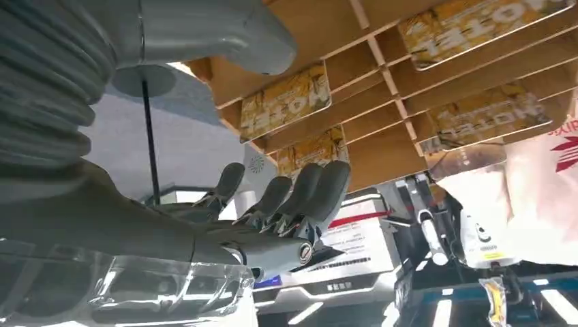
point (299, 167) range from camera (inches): 8.3
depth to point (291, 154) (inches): 8.8
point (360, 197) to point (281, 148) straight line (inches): 301.9
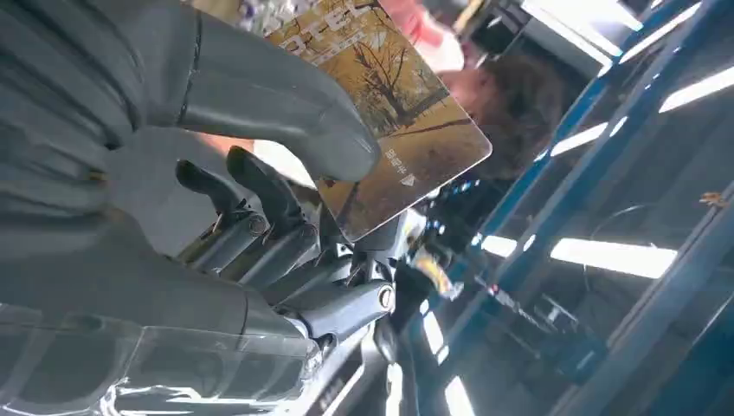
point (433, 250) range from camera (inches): 83.2
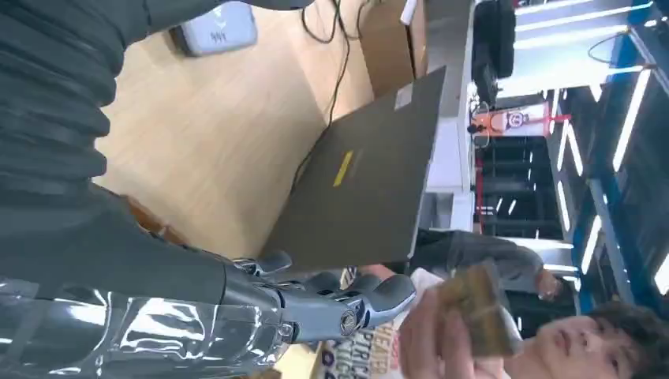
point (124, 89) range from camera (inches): 12.2
